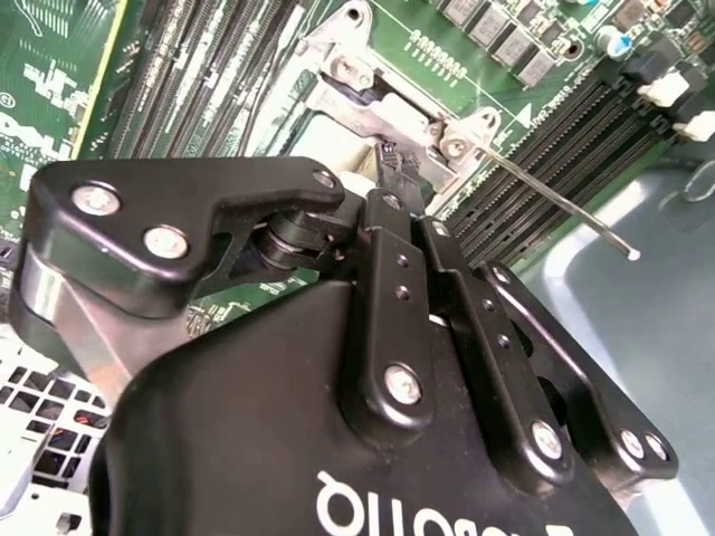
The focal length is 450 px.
(1) Is it the case that the spot at column 220, row 180 is closer to the camera than the spot at column 477, row 45?
A: Yes
B: No
Solution: A
(2) Camera distance of the black housing at column 292, row 448?
A: 9.1 centimeters
B: 6.0 centimeters
Solution: B
(3) The spot at column 640, row 288 and the black housing at column 292, row 448: distance?
A: 14.3 centimeters
B: 22.3 centimeters
Solution: A
(4) In terms of depth, which comes first from the camera: the spot at column 640, row 288 or the spot at column 421, row 271?
A: the spot at column 421, row 271
B: the spot at column 640, row 288
Solution: A
(5) How far away does the spot at column 286, row 99 sit from the point where this was shot?
A: 7.8 centimeters
B: 14.6 centimeters
Solution: B
